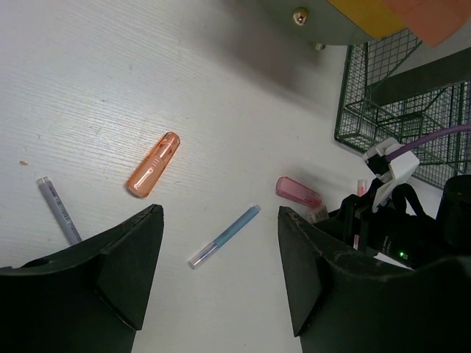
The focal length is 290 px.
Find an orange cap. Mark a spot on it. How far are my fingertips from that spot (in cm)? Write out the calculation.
Where the fingertips would meet: at (219, 211), depth ≈ 14.9 cm
Orange cap: at (141, 183), depth ≈ 32.2 cm
Forward = object depth − fingertip depth = 32.2 − 14.9 = 17.3 cm
Right of the fingertips ≈ -9.3 cm
Down from the fingertips ≈ -1.2 cm
Total distance = √(forward² + right² + down²) = √(17.3² + (-9.3)² + (-1.2)²) = 19.7 cm
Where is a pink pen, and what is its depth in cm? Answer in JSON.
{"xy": [290, 189], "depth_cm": 42.4}
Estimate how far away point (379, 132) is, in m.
0.543
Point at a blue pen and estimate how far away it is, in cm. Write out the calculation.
Location: (204, 254)
Edge pixels: (190, 266), (259, 206)
Size in pixels = √((259 − 190)² + (266 − 206)²) = 91 px
True size ≈ 12.1 cm
Depth = focal length × true size ÷ size in pixels = 290 × 12.1 ÷ 91 = 38.6 cm
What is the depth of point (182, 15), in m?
0.369
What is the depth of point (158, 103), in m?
0.348
